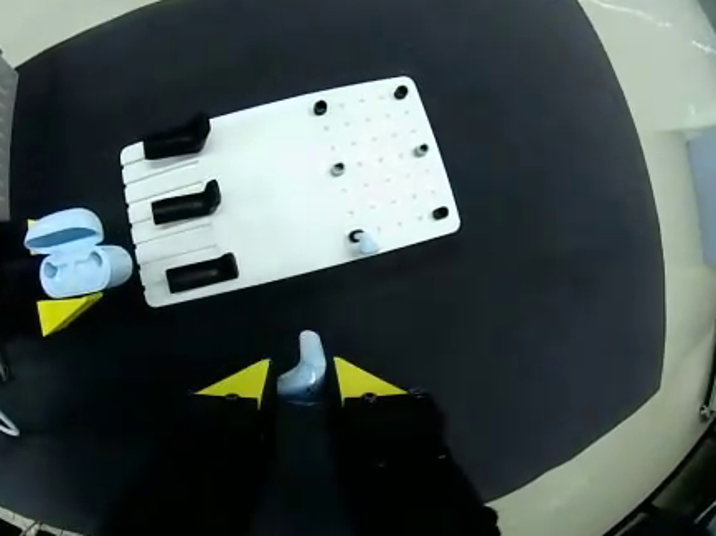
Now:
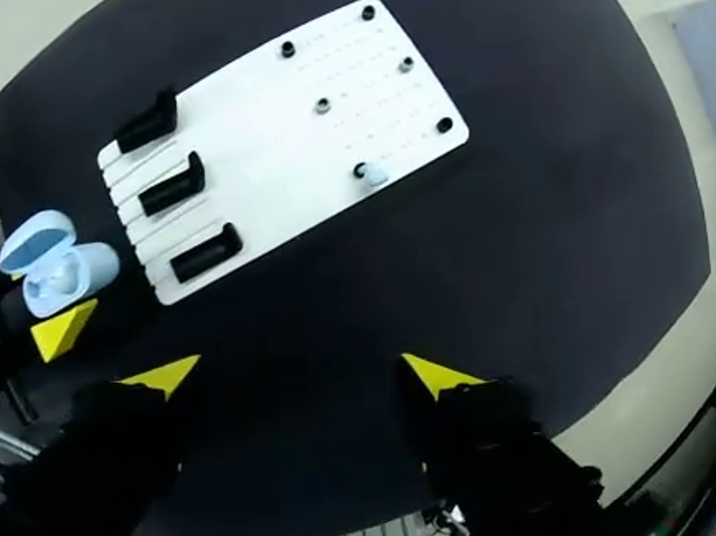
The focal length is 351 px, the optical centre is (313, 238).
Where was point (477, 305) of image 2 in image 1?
[428, 376]
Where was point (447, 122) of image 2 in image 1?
[443, 211]
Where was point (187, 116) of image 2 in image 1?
[215, 142]
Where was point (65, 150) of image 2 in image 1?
[88, 133]
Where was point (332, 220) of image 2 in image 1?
[320, 272]
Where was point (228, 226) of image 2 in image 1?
[229, 256]
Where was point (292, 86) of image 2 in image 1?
[316, 143]
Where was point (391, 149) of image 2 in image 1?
[388, 223]
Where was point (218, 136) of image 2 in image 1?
[238, 169]
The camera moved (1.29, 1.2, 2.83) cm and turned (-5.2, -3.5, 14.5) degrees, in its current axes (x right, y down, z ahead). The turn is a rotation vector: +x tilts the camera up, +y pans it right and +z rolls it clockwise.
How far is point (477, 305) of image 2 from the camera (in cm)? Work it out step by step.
In image 1: (428, 376)
Lens distortion: too large to triangulate
Depth ≈ 26.6 cm
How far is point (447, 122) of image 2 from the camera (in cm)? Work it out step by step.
In image 1: (443, 211)
Lens distortion: too large to triangulate
Depth ≈ 25.5 cm
